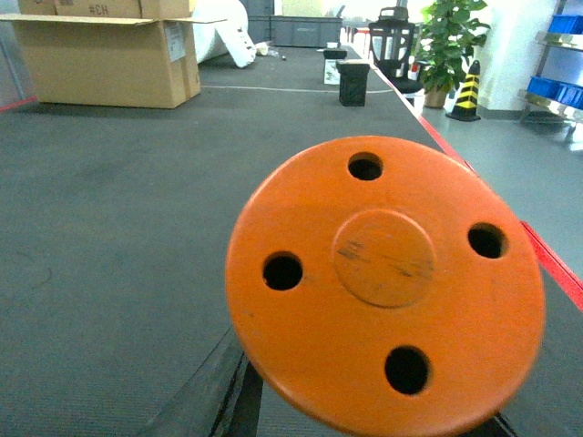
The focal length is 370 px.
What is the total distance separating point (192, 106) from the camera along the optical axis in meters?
1.189

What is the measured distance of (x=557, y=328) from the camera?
40.5 centimetres

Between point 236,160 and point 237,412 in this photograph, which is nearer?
point 237,412

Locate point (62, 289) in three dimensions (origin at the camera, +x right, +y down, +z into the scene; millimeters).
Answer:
(-280, 75, 434)

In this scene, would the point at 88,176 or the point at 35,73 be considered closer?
the point at 88,176

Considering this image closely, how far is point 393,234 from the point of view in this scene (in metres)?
0.074

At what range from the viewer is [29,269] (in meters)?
0.466

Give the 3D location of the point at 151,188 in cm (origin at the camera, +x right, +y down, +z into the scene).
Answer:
(-26.9, -7.1, 67.2)

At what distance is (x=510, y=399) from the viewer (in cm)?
6.5

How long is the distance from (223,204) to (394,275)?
0.579 meters

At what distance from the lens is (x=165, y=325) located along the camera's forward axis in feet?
1.285

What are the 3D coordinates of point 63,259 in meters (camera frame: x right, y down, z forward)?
(-0.312, 0.044, 0.484)

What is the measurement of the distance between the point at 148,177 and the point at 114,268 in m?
0.293

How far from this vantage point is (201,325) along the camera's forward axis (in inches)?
15.47

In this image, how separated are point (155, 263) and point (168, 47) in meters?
0.851

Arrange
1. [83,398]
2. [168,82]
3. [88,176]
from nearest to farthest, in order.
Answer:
1. [83,398]
2. [88,176]
3. [168,82]

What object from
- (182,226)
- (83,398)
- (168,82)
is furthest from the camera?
(168,82)

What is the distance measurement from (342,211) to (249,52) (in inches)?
81.21

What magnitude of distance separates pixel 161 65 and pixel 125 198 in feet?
2.061

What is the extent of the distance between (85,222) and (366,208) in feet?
1.967

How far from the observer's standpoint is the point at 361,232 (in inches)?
2.93

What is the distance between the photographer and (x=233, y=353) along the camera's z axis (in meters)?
0.077

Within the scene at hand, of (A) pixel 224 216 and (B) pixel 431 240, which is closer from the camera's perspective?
(B) pixel 431 240
